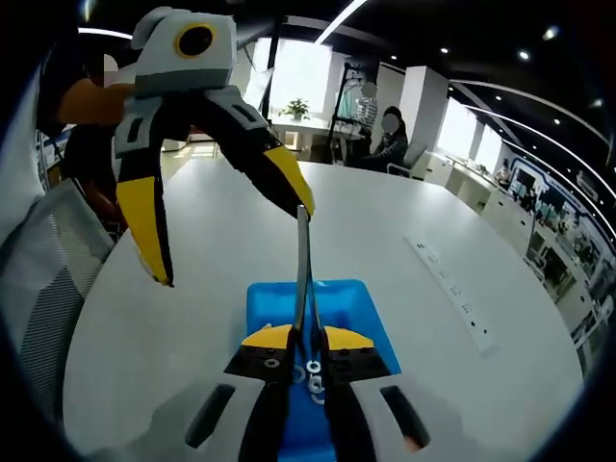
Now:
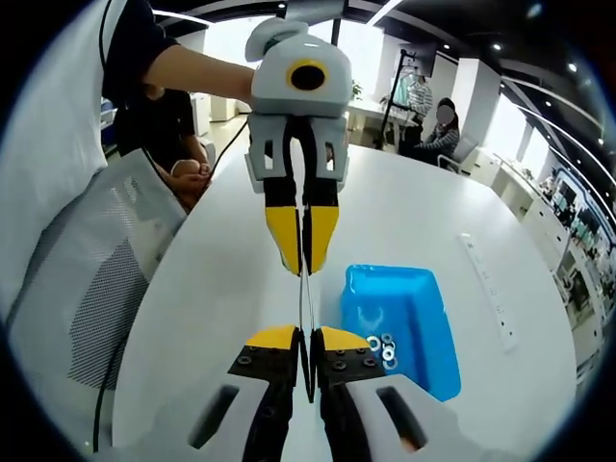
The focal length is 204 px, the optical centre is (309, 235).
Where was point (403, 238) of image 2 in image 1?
[336, 247]
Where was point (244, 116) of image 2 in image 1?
[196, 144]
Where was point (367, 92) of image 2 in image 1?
[314, 111]
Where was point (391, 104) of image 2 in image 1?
[335, 119]
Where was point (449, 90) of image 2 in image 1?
[396, 100]
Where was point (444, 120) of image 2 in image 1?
[390, 129]
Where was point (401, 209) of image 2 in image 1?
[335, 217]
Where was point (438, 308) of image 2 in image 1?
[374, 322]
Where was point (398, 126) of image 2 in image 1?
[345, 140]
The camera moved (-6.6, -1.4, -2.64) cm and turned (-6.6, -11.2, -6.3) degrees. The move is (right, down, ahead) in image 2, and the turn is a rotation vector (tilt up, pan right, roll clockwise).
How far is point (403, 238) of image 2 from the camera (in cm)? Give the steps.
Match in image 1: (336, 247)
Lens distortion: too large to triangulate
Depth by eye ≈ 34.9 cm
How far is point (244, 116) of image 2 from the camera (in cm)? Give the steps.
Match in image 1: (196, 144)
Lens distortion: too large to triangulate
Depth by eye ≈ 372.7 cm
